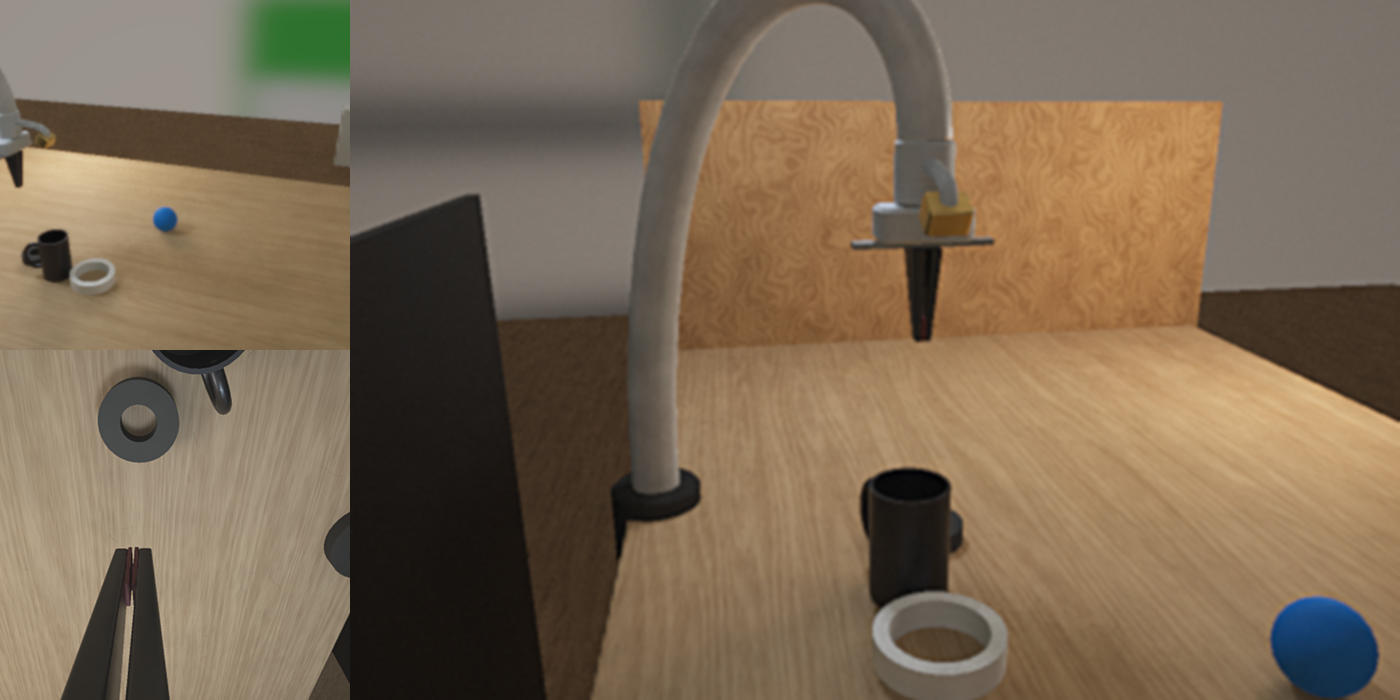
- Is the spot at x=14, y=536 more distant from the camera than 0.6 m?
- No
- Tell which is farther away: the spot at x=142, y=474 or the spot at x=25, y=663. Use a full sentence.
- Of the spot at x=142, y=474 and the spot at x=25, y=663, the one farther from the camera is the spot at x=25, y=663.
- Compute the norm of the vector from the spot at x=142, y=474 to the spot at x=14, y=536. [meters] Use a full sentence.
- The distance from the spot at x=142, y=474 to the spot at x=14, y=536 is 0.162 m.
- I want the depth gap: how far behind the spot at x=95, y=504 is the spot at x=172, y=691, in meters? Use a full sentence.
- The depth offset of the spot at x=172, y=691 relative to the spot at x=95, y=504 is 0.182 m.
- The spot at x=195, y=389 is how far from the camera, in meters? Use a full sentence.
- From the viewpoint of this photo, the spot at x=195, y=389 is 0.286 m away.
